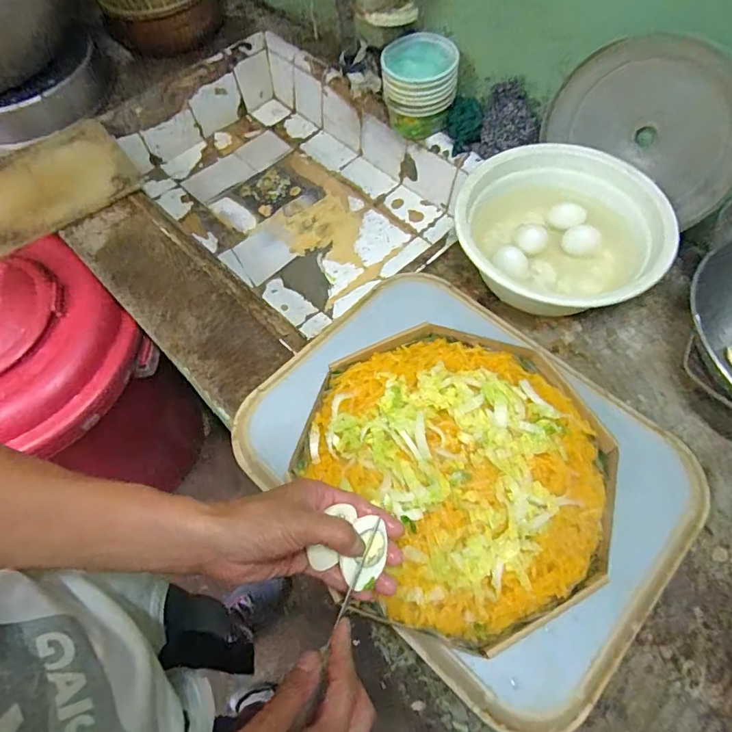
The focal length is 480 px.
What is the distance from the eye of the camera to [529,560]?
424 mm

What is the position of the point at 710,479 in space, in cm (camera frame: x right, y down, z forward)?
(37.1, 12.2, 52.0)

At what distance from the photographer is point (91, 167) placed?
76.1 cm

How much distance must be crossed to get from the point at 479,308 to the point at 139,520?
45.7 cm

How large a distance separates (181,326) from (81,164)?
361 millimetres

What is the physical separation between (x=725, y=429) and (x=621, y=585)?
0.762 feet

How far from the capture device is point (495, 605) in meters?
0.424

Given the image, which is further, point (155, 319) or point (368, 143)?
point (368, 143)

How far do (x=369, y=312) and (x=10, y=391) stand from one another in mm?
629

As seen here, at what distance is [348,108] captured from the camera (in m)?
0.888

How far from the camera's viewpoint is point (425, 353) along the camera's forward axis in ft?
1.806

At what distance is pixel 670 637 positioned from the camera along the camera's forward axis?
1.481ft

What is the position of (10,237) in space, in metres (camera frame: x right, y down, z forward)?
(-0.504, -0.182, 0.685)

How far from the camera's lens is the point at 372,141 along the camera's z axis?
86.5 cm

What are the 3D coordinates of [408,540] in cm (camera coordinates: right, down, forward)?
(3.9, 16.1, 44.6)

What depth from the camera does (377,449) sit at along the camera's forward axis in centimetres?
48.1

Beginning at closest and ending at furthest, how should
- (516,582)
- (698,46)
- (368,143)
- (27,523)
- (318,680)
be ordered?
(27,523) < (318,680) < (516,582) < (698,46) < (368,143)

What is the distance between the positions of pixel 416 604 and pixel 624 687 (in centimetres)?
20.7

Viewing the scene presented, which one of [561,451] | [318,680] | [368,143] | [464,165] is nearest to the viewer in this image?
[318,680]

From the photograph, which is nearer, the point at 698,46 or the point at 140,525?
the point at 140,525

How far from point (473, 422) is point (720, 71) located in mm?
473

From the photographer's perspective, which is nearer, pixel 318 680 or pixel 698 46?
pixel 318 680

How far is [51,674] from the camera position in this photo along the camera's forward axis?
0.288 m
